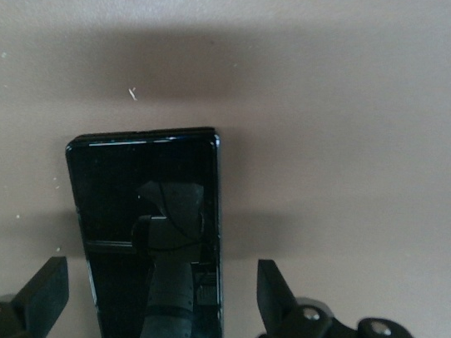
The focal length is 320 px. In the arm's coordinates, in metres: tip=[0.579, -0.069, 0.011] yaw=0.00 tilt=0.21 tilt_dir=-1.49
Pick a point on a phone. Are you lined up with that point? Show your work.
Phone: at (147, 231)
Where the gripper would land: (165, 266)
Offset right in the image ≈ -0.008 m
Offset up in the image ≈ 0.022 m
Image right, in the arm's axes = (cos(yaw), sin(yaw)) = (cos(0.00), sin(0.00)) = (1.000, 0.000)
Image up, in the arm's axes = (-sin(yaw), cos(yaw)) = (0.000, 1.000)
Move = offset right * image right + offset up * image up = -0.008 * (1.000, 0.000) + 0.022 * (0.000, 1.000) = (-0.008, 0.022) m
New position = tip + move = (0.579, -0.069) + (-0.008, 0.022) = (0.571, -0.047) m
Length of the move = sqrt((-0.008)^2 + 0.022^2) = 0.023 m
Lined up (within 0.02 m)? 0.023 >= 0.02, so no
